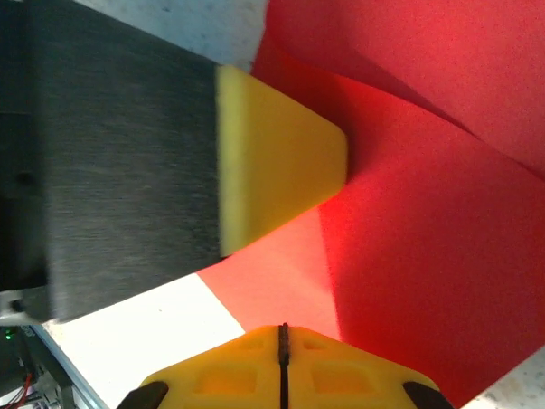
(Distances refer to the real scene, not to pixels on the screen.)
The estimated distance from the spot at (310, 73) to the spot at (175, 214) is two inches.
From the lens, the spot at (385, 328) is about four inches away.
From the camera's viewpoint, the closer of the spot at (501, 91) and the spot at (236, 44) is the spot at (501, 91).
